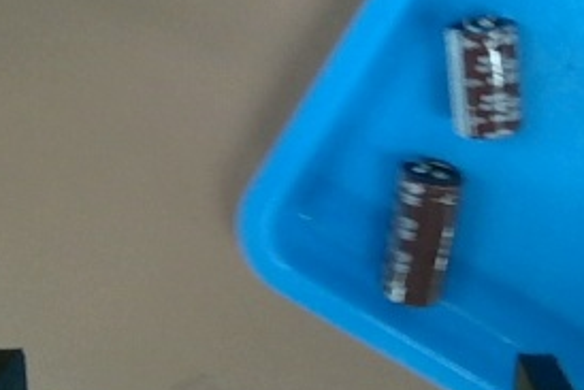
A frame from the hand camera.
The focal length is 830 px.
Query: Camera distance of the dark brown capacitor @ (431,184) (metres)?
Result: 0.354 m
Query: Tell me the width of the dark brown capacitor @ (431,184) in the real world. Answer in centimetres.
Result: 2.6 cm
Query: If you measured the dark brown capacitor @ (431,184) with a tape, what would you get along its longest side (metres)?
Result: 0.064 m
